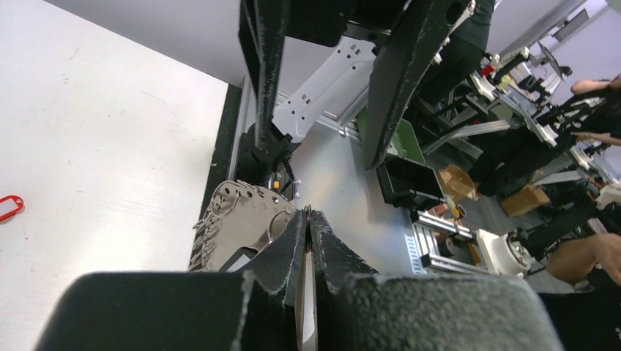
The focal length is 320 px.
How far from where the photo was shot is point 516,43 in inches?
94.64

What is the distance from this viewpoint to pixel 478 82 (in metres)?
2.027

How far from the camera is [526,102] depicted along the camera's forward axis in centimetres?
270.0

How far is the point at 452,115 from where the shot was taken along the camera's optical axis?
2058 millimetres

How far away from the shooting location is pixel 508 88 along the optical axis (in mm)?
2561

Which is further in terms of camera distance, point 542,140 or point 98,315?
point 542,140

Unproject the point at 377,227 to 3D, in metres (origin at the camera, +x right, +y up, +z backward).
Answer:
(0.150, -0.116, -0.756)

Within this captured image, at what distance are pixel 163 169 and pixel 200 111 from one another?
0.559 ft

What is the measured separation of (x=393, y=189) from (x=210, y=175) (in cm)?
48.0

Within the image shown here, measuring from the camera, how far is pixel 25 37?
529 mm

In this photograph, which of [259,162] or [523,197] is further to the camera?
[523,197]

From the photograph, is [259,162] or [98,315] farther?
[259,162]

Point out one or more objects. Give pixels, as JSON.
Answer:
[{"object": "red key", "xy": [9, 207]}]

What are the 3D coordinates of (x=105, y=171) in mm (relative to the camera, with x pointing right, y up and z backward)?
(-317, 11, -479)

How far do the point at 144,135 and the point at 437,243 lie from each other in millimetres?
743

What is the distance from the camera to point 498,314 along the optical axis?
3.1 cm

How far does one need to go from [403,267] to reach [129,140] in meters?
0.614

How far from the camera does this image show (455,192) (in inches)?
100.45
